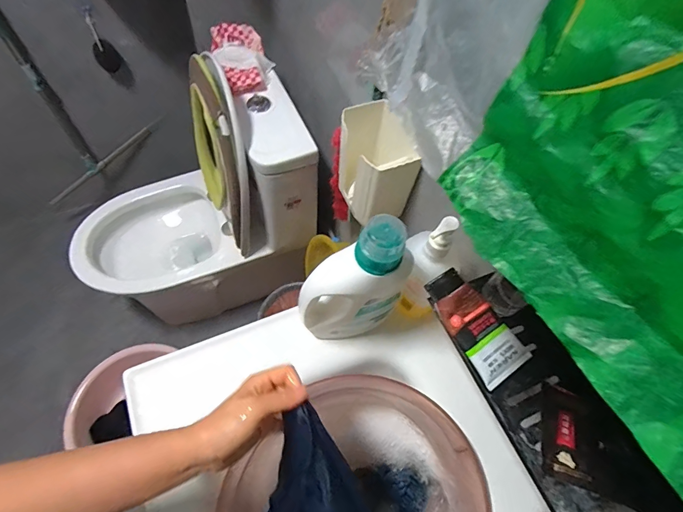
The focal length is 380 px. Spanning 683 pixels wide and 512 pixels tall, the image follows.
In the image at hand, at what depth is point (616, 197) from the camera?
153mm

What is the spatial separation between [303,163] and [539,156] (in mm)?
691

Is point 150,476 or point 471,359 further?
point 471,359

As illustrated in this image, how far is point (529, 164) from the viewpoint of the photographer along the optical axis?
185 millimetres

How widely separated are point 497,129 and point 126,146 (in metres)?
1.507

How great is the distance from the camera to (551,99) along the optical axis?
0.549ft

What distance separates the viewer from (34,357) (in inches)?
51.44

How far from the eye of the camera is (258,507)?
0.514m

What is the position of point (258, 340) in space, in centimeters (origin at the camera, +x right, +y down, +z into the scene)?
(-12.3, 12.5, 56.0)

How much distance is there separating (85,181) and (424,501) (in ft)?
4.970

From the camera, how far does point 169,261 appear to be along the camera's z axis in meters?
1.263

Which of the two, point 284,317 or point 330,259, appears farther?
point 284,317

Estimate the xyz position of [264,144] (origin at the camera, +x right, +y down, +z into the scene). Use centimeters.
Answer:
(-16.9, -24.2, 82.0)

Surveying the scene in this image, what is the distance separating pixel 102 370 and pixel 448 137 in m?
1.249

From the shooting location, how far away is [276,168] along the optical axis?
813mm

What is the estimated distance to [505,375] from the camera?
41.5cm

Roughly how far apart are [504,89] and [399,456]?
53.2cm

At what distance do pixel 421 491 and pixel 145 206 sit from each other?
106.8 cm

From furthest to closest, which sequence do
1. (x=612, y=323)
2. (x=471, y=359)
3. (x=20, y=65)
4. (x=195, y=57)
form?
(x=20, y=65), (x=195, y=57), (x=471, y=359), (x=612, y=323)

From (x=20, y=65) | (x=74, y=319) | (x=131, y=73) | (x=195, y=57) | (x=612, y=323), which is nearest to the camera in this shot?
(x=612, y=323)

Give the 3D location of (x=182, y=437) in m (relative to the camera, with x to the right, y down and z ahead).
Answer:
(-0.142, 0.162, 0.336)

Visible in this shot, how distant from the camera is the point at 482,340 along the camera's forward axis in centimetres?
42.1

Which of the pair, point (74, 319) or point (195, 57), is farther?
point (74, 319)
